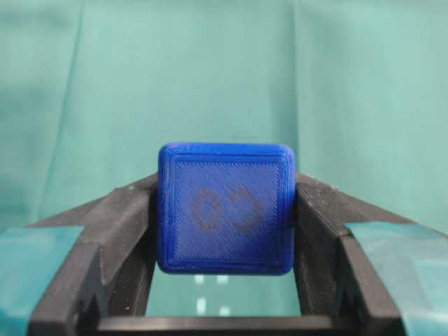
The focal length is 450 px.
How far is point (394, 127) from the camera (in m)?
0.460
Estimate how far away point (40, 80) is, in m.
0.460
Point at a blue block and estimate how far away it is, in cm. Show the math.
Pixel: (226, 194)
Edge pixels: (158, 207), (291, 209)
Apparent size = √((291 - 158)² + (209 - 207)²) = 133 px
Physical size ≈ 4.1 cm
Distance from the camera = focal length × physical size / apparent size = 450 × 4.1 / 133 = 13.9 cm
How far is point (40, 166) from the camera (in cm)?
42.6
